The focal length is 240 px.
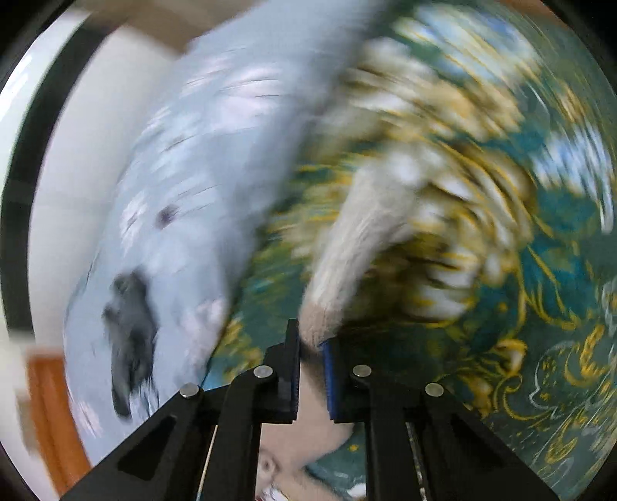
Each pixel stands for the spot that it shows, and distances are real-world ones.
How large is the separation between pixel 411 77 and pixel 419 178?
0.413 ft

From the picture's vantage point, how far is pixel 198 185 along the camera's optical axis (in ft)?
0.908

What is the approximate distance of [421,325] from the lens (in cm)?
15.6

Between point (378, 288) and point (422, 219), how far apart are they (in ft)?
0.198

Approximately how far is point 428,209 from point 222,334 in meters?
0.247

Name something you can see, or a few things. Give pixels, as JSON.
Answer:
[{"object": "outstretched sleeve", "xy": [346, 247]}]

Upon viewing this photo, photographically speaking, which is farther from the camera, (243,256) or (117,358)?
(117,358)

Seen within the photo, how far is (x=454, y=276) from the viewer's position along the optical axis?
0.151 m

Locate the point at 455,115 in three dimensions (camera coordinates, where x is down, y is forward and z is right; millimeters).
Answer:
(-129, 146, 128)

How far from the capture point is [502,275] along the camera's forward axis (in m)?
0.133

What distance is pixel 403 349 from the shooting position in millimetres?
156

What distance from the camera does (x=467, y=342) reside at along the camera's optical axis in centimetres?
14.0

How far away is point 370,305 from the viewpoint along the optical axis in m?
0.160

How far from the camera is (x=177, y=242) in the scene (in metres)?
0.288

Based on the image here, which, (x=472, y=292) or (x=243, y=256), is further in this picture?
(x=243, y=256)

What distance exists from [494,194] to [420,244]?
0.262 feet

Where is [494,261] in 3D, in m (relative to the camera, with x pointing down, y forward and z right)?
(-0.001, 0.137, 0.139)
